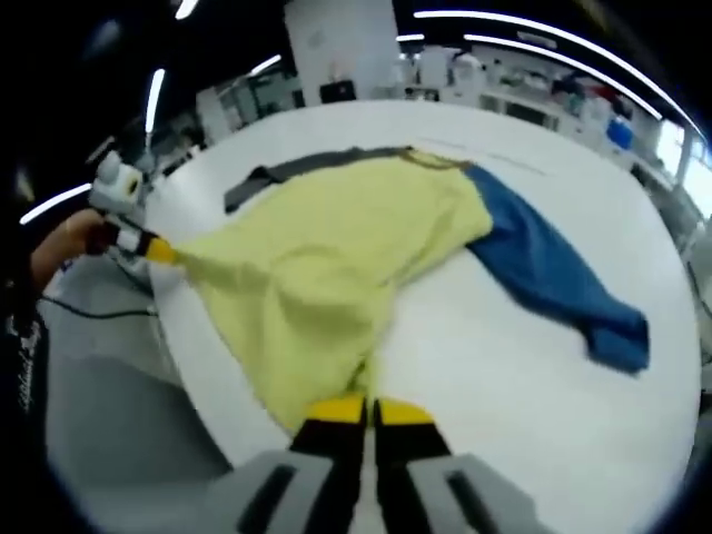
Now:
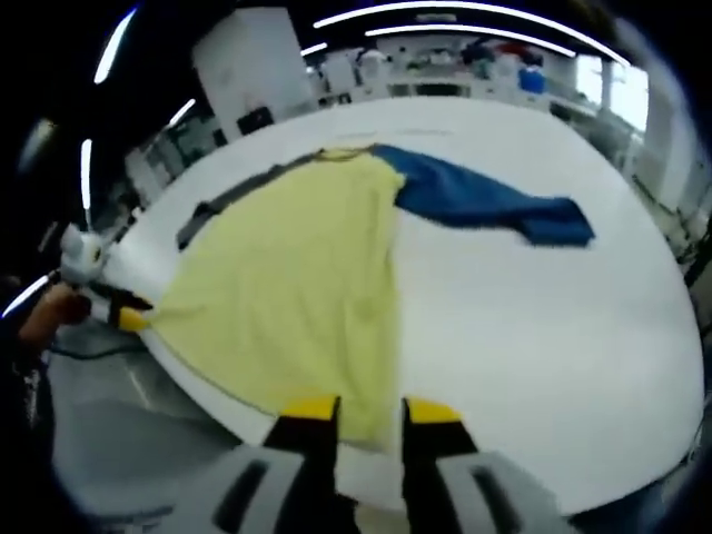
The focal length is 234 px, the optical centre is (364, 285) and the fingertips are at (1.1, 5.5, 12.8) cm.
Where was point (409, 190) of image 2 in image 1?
[492, 239]
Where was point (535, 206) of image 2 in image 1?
[618, 318]
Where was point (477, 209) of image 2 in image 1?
[558, 297]
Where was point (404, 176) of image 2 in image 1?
[491, 217]
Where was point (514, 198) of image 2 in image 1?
[601, 298]
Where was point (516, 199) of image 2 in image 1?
[603, 301]
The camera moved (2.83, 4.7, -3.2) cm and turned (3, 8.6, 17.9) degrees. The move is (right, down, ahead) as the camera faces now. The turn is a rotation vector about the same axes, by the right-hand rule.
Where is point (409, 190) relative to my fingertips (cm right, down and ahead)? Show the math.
Match in image 1: (492, 239)
Lens distortion: large, but it has little effect on this depth
With the camera's turn undone = (492, 239) rotated by (-3, -8.6, -17.9) degrees = (432, 225)
Shift in y = 225 − 190 = 35 px
Pixels from centre = 225 − 285 = -60 px
Depth = (focal length × move down − pixels from centre × move ahead) / shift = (234 × 4.7 − (-60) × (-3.2)) / 35 = (1099.8 − 192) / 35 = 907.8 / 35 = 25.9 cm
Right of the camera ≈ 5.4 cm
Down from the camera ≈ -11.3 cm
From the fingertips = (right, down, depth) − fingertips = (5.4, -11.3, 25.9) − (1.1, 5.5, 12.8) = (4.3, -16.8, 13.1) cm
Between the fingers? no
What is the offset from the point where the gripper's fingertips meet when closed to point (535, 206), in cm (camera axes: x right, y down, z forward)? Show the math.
Match in image 1: (618, 318)
Lens distortion: large, but it has little effect on this depth
With the camera's turn undone = (618, 318) rotated by (-3, -8.6, -17.9) degrees = (552, 261)
Shift in y = 261 − 206 = 55 px
Pixels from centre = 261 − 285 = -24 px
Depth = (focal length × move down − pixels from centre × move ahead) / shift = (234 × 4.7 − (-24) × (-3.2)) / 55 = (1099.8 − 76.8) / 55 = 1023 / 55 = 18.6 cm
Right of the camera ≈ 17.9 cm
Down from the camera ≈ -8.2 cm
From the fingertips = (right, down, depth) − fingertips = (17.9, -8.2, 18.6) − (1.1, 5.5, 12.8) = (16.8, -13.7, 5.8) cm
Between the fingers? no
